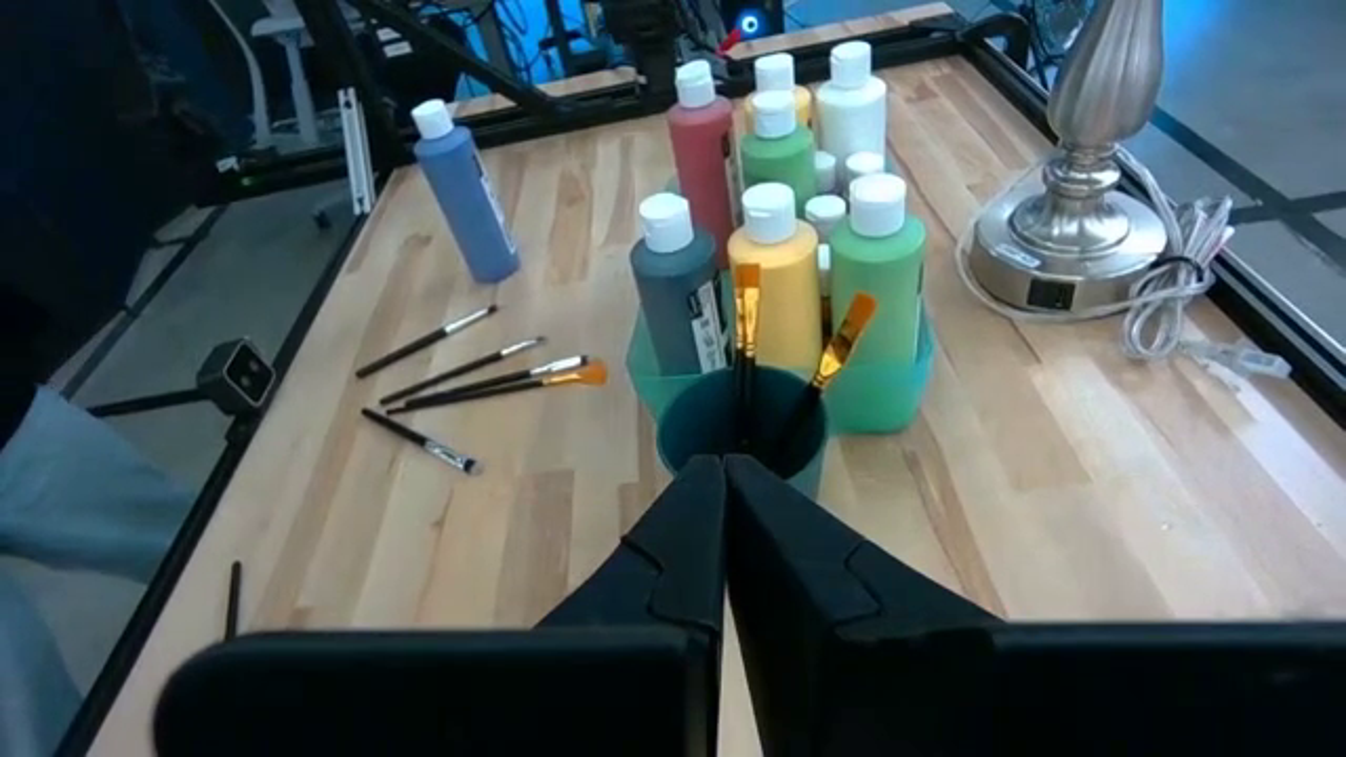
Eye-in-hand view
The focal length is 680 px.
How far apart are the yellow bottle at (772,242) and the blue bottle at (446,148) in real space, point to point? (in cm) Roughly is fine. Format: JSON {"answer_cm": 33}
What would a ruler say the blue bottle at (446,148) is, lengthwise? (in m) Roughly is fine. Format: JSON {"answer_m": 0.16}
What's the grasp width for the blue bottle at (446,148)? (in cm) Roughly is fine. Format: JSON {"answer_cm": 5}
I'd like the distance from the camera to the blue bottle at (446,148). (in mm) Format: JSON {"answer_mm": 556}
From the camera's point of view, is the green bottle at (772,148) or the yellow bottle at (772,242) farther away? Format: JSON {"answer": "green bottle"}
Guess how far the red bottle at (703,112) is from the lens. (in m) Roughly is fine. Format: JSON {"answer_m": 0.50}
